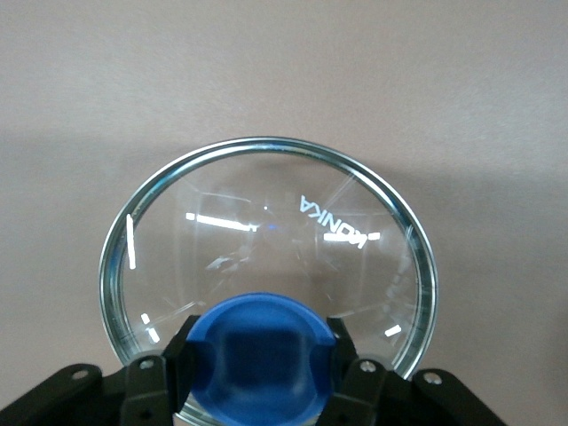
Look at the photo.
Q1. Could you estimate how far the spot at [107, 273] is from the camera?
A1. About 181 mm.

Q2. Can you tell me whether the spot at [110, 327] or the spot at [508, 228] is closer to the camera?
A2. The spot at [110, 327] sits closer.

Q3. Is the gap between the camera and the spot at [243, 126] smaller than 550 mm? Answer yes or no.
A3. Yes

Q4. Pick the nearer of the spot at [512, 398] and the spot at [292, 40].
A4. That's the spot at [292, 40].

